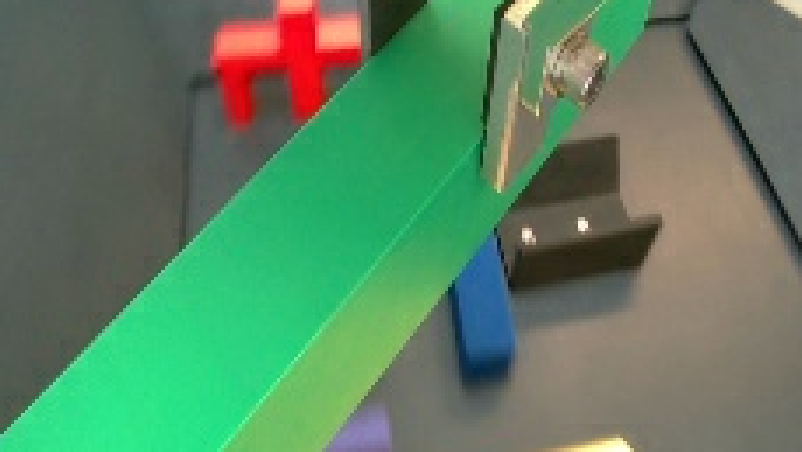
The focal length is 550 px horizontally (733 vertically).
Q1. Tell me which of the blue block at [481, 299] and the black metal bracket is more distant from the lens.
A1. black metal bracket

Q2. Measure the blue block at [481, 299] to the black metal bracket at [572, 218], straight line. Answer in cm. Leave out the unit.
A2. 12.4

